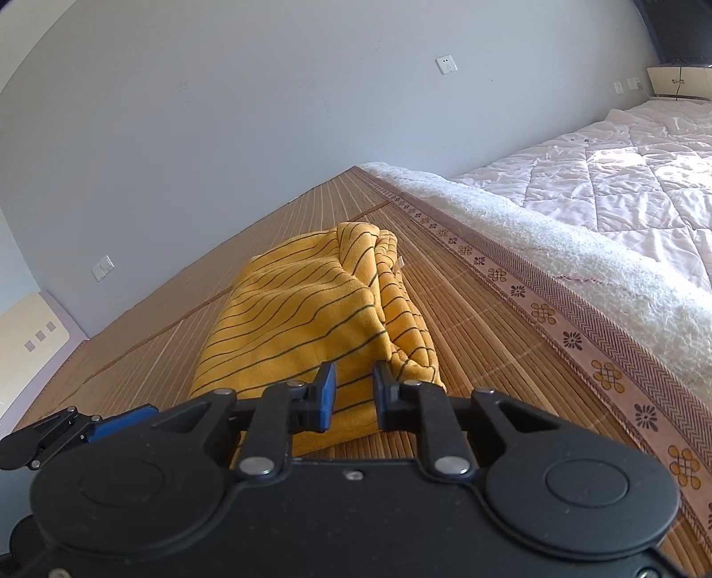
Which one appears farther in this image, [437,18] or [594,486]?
[437,18]

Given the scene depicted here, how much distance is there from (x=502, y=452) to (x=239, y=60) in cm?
165.2

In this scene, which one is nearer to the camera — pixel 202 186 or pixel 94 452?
pixel 94 452

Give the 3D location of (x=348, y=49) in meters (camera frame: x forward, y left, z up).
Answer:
(1.213, 0.018, 1.105)

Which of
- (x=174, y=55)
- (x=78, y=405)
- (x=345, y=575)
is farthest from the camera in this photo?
(x=174, y=55)

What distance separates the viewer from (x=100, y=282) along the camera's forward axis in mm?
1497

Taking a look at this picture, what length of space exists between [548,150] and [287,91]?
1.269 metres

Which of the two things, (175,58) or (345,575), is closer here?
(345,575)

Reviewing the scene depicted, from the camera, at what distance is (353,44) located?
3.948ft

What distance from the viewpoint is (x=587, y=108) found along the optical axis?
1.360 meters

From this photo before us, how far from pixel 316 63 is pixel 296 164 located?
49.5 centimetres

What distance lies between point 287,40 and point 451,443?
64.54 inches

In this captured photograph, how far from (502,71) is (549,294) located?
168.1 centimetres

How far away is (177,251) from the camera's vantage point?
1.493 meters

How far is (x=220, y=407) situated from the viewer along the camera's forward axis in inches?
3.14

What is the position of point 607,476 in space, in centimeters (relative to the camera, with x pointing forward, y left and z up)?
(4.3, -5.1, -3.7)

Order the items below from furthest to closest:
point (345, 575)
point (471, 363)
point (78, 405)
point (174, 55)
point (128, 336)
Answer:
1. point (174, 55)
2. point (128, 336)
3. point (78, 405)
4. point (471, 363)
5. point (345, 575)

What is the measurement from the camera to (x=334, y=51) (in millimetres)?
1213

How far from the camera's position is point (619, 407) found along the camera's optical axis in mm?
110

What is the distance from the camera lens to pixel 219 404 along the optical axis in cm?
8.1

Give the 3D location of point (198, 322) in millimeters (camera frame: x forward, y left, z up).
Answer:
(552, 278, -55)

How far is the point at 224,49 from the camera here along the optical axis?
44.82 inches

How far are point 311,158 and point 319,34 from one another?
2.024 feet
